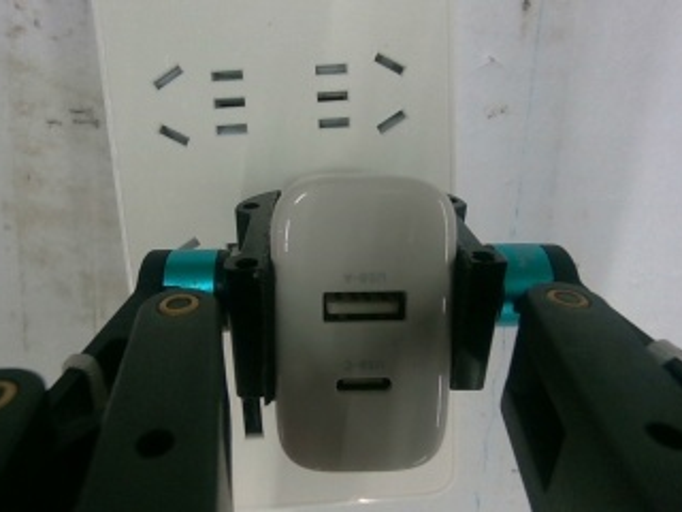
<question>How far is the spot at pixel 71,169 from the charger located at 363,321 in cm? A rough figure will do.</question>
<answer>10 cm</answer>
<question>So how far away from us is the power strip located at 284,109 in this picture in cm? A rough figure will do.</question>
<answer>11 cm</answer>
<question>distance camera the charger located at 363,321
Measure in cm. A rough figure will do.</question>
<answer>9 cm</answer>
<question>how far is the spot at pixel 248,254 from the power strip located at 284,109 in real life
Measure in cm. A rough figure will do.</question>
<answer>4 cm</answer>
